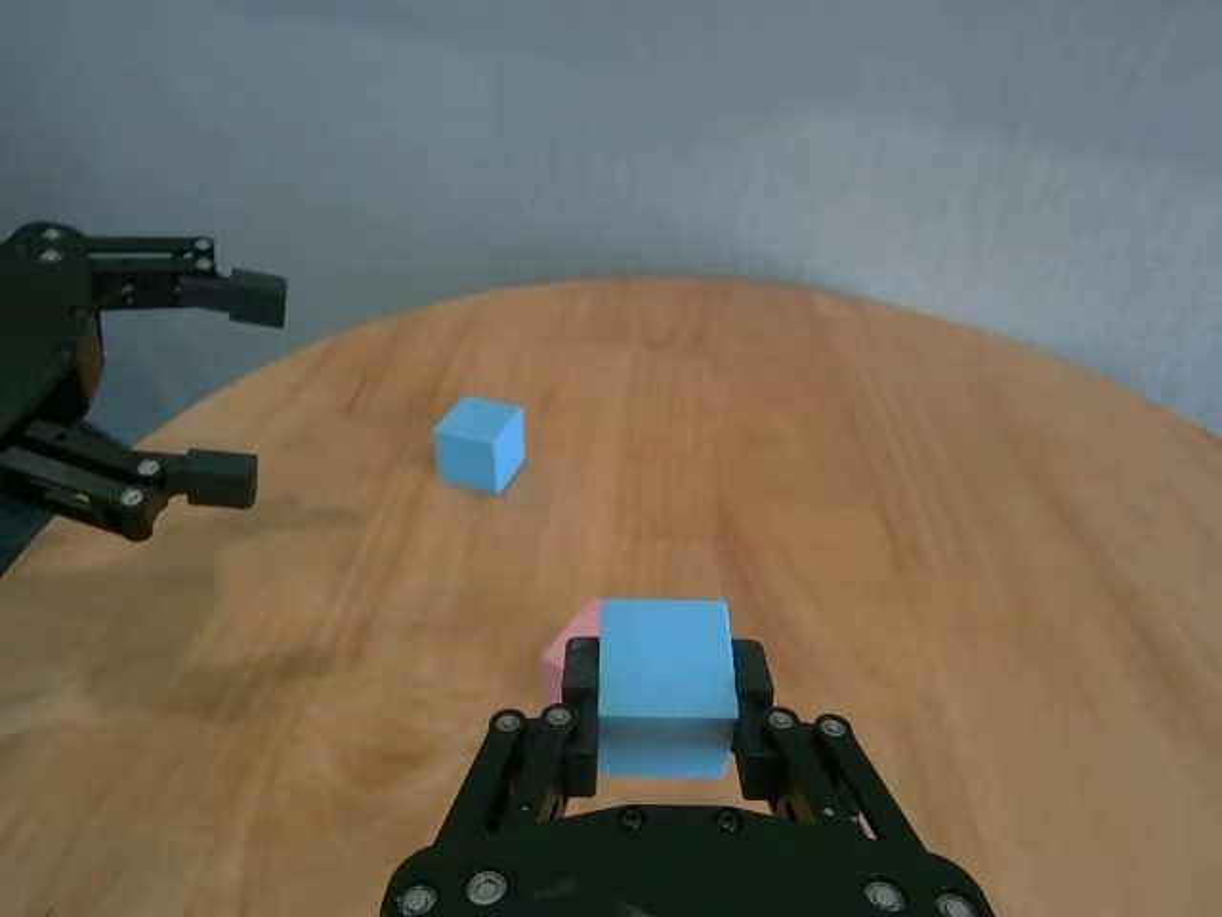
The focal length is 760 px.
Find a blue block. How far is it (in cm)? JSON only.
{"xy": [669, 698], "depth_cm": 15.2}
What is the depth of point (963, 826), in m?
0.23
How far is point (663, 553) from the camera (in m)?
0.32
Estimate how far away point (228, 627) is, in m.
0.28
